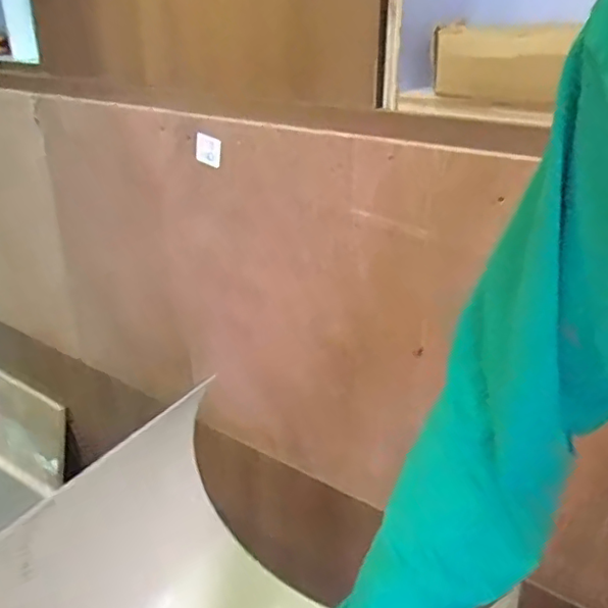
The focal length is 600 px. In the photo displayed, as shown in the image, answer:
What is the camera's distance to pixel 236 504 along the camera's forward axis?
3.507 ft

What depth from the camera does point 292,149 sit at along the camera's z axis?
2.699 feet

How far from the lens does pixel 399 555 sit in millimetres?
412

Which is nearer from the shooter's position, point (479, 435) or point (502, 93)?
point (479, 435)

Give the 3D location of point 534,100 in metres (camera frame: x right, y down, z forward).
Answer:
(0.230, -0.204, 0.604)

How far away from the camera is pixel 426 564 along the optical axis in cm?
40.1

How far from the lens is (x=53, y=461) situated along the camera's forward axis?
145.8 centimetres

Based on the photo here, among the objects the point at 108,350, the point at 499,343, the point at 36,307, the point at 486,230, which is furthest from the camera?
the point at 36,307

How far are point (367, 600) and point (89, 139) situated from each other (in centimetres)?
81.3

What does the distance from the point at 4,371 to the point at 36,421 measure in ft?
0.472

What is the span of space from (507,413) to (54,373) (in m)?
1.336

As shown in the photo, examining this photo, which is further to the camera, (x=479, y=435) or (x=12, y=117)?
(x=12, y=117)

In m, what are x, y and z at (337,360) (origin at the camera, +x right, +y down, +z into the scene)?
(0.050, 0.086, 0.912)

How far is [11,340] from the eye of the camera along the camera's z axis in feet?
4.725

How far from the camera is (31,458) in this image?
148.6cm

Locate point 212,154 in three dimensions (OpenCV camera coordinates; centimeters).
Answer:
(-13.2, -21.7, 87.6)

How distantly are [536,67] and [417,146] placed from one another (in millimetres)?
146

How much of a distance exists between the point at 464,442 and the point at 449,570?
8.7 centimetres

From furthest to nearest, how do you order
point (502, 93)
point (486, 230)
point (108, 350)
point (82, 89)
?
point (108, 350) > point (82, 89) > point (486, 230) > point (502, 93)

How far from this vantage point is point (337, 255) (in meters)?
0.827

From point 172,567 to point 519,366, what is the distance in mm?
428

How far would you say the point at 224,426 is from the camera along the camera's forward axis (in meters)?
1.009

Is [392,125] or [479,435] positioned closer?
[479,435]
